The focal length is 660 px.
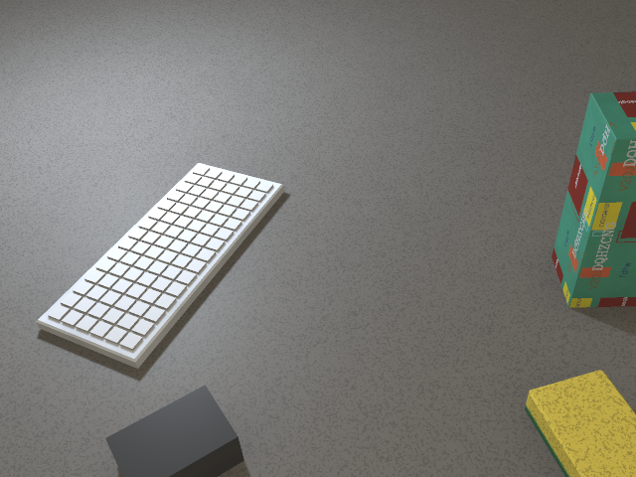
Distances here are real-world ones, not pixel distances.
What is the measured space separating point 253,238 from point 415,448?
1.056ft

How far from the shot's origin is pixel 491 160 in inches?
33.98

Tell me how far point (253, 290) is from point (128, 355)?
14.7cm

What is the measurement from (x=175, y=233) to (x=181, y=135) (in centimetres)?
23.6

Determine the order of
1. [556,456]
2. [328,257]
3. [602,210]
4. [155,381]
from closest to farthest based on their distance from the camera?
[556,456]
[602,210]
[155,381]
[328,257]

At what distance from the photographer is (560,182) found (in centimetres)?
82.0

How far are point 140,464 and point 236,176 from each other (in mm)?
410

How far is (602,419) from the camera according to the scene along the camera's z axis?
0.543 m

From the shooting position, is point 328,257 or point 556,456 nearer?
point 556,456

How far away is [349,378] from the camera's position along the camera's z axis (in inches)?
24.52

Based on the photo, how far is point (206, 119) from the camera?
38.70 inches

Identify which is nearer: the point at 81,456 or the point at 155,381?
the point at 81,456

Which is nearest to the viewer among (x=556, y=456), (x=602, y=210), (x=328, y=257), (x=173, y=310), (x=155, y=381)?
(x=556, y=456)

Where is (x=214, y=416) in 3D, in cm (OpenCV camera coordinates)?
(-8.7, 15.0, 55.7)

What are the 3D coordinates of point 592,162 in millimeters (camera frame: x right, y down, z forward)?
(244, -68, 589)

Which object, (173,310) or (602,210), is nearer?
(602,210)

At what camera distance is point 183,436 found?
0.544 meters

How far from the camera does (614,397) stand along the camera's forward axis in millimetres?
558

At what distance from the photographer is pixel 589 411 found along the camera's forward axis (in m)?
0.549

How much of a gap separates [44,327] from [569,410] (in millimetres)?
513

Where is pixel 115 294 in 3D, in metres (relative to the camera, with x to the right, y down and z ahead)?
(-0.214, 0.059, 0.700)

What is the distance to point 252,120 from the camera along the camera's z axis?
0.973m

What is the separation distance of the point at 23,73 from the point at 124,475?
2.783 ft
